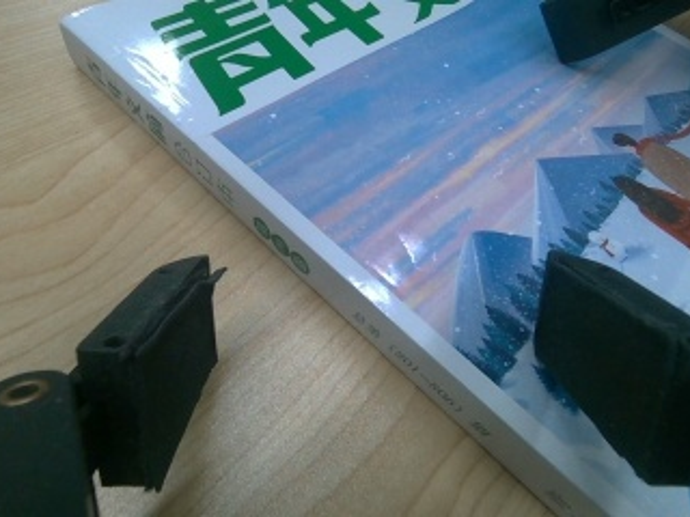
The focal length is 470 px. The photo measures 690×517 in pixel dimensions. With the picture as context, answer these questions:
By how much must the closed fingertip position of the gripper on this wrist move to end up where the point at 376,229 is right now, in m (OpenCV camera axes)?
(0.002, -0.014, 0.003)

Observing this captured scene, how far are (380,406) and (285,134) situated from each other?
7.6 centimetres

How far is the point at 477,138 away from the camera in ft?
0.464

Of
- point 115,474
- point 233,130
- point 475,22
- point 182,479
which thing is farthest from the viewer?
point 475,22

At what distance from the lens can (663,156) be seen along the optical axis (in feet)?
0.488

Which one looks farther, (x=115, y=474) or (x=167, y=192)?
(x=167, y=192)

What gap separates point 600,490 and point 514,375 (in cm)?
2.5

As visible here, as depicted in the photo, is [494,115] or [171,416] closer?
[171,416]

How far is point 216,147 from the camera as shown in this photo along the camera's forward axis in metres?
0.123

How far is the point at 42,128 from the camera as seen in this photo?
140mm

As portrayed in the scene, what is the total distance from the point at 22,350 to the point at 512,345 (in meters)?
0.109

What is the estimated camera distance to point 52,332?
105 millimetres

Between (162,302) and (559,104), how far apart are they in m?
0.145

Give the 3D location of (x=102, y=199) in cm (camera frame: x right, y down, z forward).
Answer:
(-6.9, -1.7, 12.9)

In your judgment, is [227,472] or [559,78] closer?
[227,472]

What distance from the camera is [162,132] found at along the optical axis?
13.3 centimetres

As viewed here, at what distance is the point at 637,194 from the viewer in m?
0.137

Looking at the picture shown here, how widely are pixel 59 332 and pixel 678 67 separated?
0.225m

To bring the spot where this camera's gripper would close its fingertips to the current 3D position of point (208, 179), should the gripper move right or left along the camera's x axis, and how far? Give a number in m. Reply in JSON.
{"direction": "left", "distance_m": 0.044}

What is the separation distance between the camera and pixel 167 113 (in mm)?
128

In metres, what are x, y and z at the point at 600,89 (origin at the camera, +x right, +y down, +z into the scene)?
(0.089, -0.059, 0.166)

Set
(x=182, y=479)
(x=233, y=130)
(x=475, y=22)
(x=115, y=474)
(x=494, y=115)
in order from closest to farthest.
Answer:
(x=115, y=474) → (x=182, y=479) → (x=233, y=130) → (x=494, y=115) → (x=475, y=22)

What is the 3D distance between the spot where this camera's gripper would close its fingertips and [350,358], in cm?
1.9

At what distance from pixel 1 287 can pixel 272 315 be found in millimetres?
66

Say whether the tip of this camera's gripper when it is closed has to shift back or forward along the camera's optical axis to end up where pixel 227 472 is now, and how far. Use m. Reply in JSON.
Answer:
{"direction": "back", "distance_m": 0.018}

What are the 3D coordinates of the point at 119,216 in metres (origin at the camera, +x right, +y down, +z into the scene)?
(-0.062, -0.012, 0.126)

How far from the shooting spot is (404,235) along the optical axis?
116 millimetres
